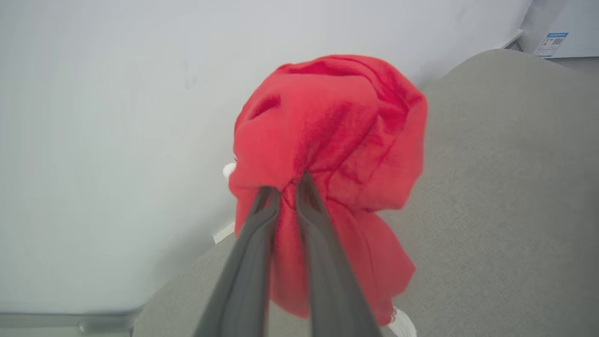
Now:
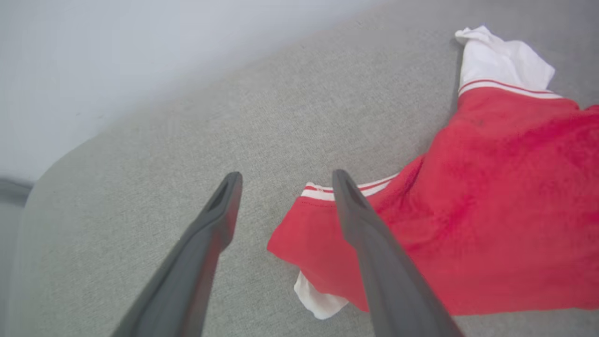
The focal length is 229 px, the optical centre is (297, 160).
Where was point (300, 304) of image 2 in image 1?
out of view
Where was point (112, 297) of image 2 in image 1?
out of view
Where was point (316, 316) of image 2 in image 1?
out of view
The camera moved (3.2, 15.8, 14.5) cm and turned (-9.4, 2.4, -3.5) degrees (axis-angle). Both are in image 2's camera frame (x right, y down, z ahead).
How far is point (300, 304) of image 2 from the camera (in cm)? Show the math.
Match in image 1: out of view, so can't triangulate
Depth by eye ≈ 18.7 cm
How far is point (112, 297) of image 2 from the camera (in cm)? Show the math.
Match in image 1: out of view, so can't triangulate
Depth by eye ≈ 21.2 cm
